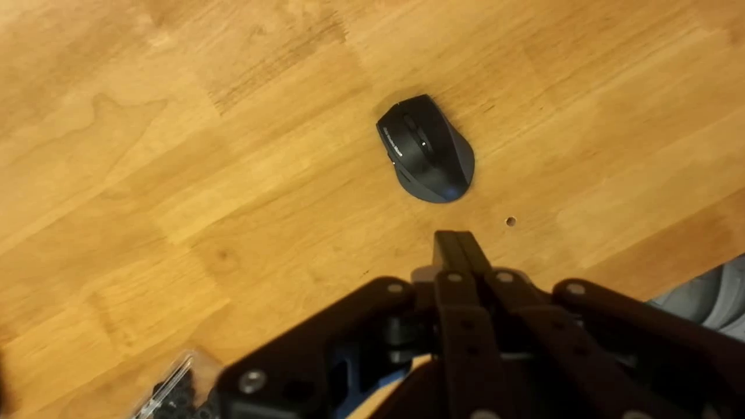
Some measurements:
Question: Please, the length of the mouse? Answer in centimeters. Return JSON.
Answer: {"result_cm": 10.1}

Question: Grasp planning: width of the mouse? Answer in centimeters. Return JSON.
Answer: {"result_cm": 6.7}

